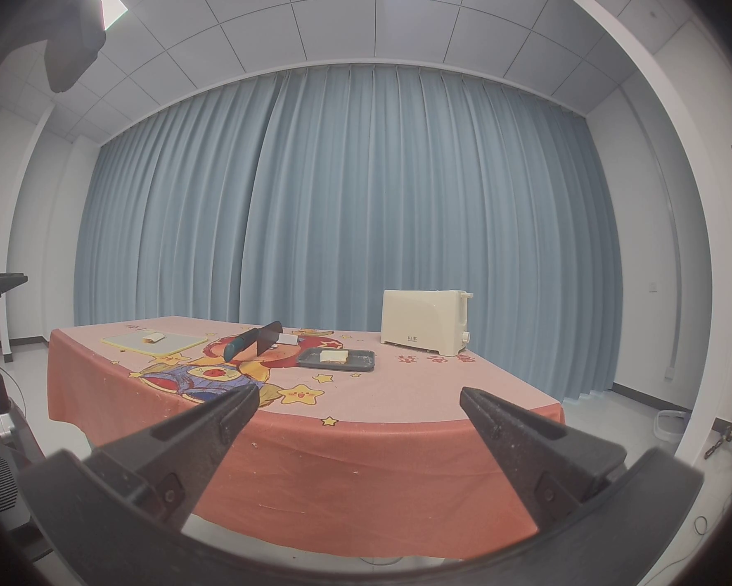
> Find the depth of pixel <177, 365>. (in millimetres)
It's 308 millimetres away.
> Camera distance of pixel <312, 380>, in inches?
Estimated at 13.4 inches.
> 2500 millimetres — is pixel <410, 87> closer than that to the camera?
yes
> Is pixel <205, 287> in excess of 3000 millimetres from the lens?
no
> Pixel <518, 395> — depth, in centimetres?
Roughly 27.2 centimetres.
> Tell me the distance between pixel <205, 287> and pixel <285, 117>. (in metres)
1.420 metres
